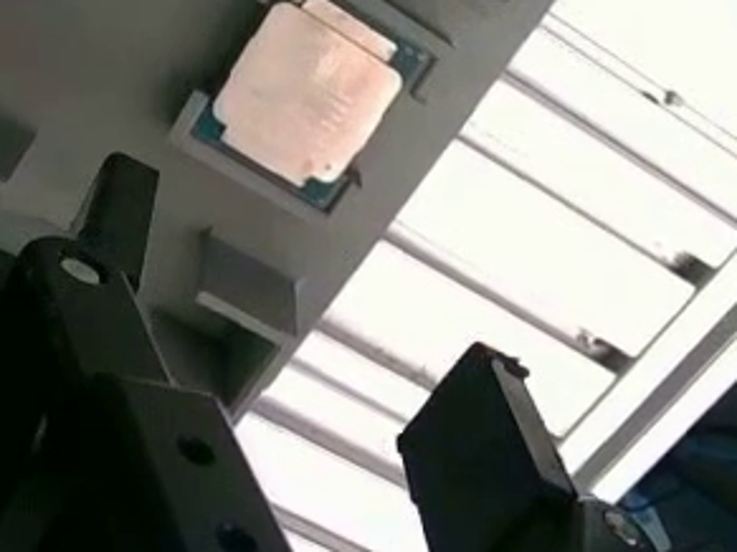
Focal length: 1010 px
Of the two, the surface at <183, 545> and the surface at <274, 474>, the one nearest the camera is the surface at <183, 545>.
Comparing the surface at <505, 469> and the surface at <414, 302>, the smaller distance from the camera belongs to the surface at <505, 469>.
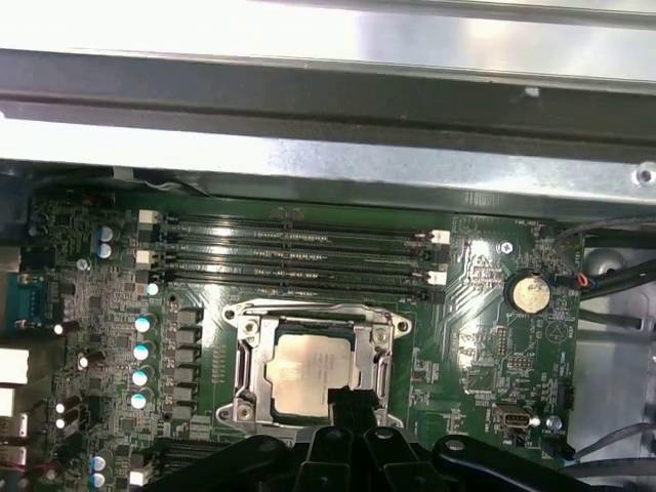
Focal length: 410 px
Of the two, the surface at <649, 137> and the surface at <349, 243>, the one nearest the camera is the surface at <649, 137>.
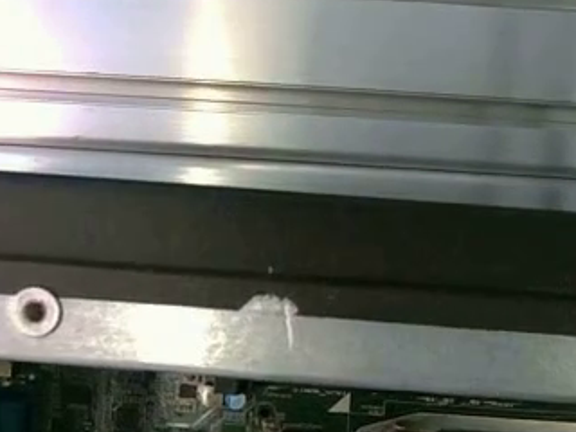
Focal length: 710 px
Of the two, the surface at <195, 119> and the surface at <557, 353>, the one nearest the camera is the surface at <557, 353>.
